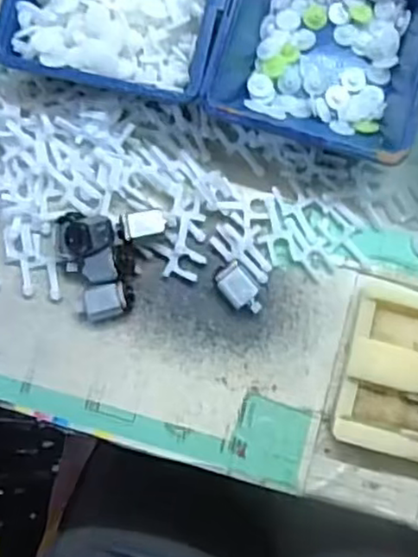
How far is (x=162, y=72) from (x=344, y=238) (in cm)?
14.6

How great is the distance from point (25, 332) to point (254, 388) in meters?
0.139

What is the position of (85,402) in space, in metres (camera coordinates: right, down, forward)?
(-0.070, 0.071, 0.385)

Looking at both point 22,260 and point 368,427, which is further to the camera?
point 22,260

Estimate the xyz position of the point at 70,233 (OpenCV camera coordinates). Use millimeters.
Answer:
(-78, -26, 370)

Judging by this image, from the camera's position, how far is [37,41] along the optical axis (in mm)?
368

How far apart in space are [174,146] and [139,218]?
54mm

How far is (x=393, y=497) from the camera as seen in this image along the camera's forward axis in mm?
367

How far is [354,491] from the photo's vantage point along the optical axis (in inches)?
14.42

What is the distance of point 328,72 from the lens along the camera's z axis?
392 millimetres

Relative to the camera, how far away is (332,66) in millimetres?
393

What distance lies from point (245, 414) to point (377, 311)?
97mm

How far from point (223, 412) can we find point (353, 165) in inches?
6.58

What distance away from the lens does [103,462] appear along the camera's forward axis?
53.1cm

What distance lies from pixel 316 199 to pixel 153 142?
0.348 feet

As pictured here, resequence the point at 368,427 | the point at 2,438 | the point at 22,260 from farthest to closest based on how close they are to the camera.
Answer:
the point at 2,438 > the point at 22,260 > the point at 368,427

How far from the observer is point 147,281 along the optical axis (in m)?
0.390

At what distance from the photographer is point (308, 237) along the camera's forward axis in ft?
1.256

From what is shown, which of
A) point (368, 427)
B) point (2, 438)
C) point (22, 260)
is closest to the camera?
point (368, 427)

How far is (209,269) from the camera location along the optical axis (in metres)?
0.385

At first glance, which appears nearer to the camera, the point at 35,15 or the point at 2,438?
the point at 35,15

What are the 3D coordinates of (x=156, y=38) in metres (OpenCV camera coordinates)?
(-0.031, -0.140, 0.365)
